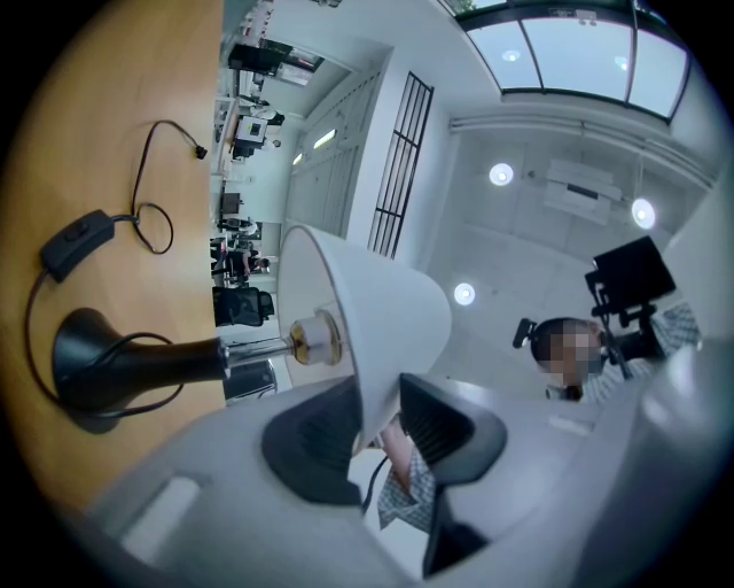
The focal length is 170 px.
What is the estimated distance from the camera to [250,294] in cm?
166.9

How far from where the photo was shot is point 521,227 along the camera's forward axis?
9.269 feet

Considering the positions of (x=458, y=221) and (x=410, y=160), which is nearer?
(x=410, y=160)

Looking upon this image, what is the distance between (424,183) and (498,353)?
13.772ft

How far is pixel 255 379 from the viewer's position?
5.903ft

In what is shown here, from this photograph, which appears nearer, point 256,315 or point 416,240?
point 256,315

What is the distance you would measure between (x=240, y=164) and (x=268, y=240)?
276.4 cm

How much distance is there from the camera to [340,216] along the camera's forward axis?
307.9cm

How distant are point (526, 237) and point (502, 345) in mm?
2384

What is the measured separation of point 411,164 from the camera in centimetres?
300.5

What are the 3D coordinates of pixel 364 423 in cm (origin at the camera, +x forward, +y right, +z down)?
(9.3, -0.6, 8.3)

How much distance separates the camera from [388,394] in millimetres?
104

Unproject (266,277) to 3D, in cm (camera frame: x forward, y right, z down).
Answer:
(576.8, -396.4, -50.3)

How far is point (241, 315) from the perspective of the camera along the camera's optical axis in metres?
1.507

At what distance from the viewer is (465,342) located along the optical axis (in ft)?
12.890

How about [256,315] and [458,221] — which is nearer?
[256,315]

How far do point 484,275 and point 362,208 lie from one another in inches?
117.86

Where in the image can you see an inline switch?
(75, 241)
